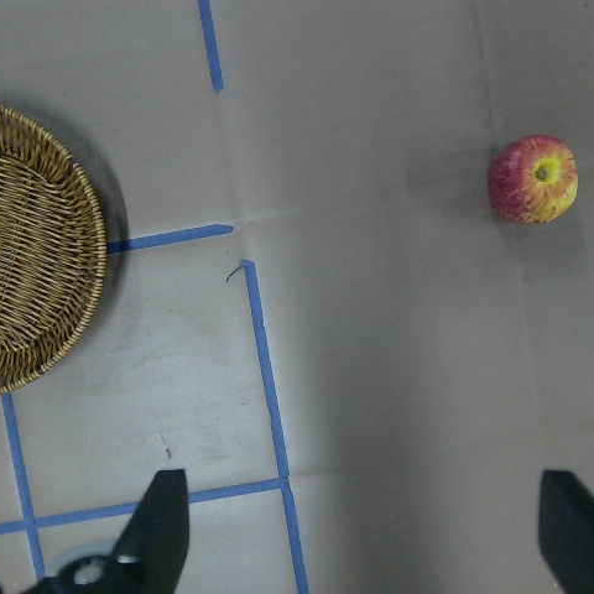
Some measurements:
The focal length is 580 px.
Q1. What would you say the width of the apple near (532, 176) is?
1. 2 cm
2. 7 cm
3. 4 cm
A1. 2

